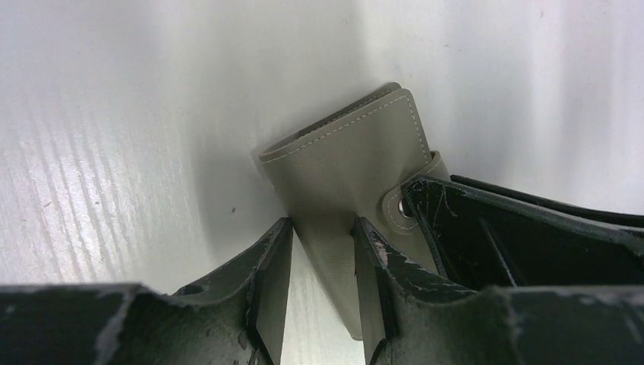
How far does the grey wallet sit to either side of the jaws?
0.7 centimetres to the right
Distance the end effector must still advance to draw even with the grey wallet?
1.7 centimetres
